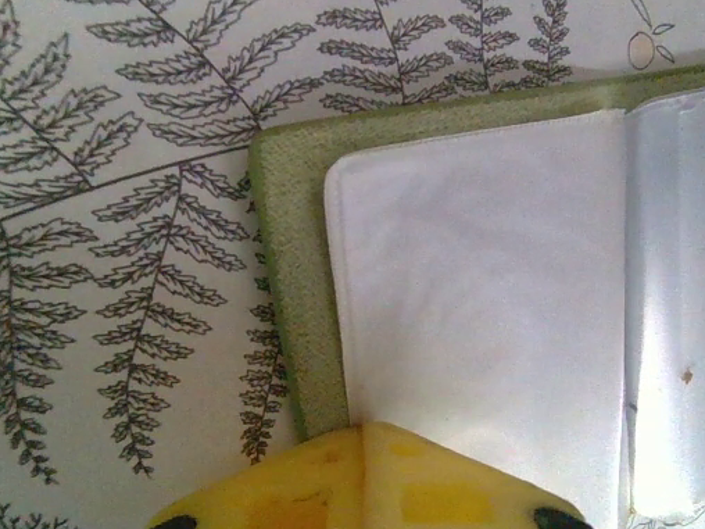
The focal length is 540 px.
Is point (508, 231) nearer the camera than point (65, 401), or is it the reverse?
Point (65, 401) is nearer.
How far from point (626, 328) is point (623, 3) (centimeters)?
roughly 6.8 cm
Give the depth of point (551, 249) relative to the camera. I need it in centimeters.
Maybe 10.1 cm.
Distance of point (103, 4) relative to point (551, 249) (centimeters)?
Approximately 8.3 cm.
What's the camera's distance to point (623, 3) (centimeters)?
Around 10.9 cm.
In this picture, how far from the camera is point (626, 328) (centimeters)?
11.7 cm.
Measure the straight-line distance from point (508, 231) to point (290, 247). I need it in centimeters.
They're about 4.0 cm apart.
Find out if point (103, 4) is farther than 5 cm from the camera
Yes
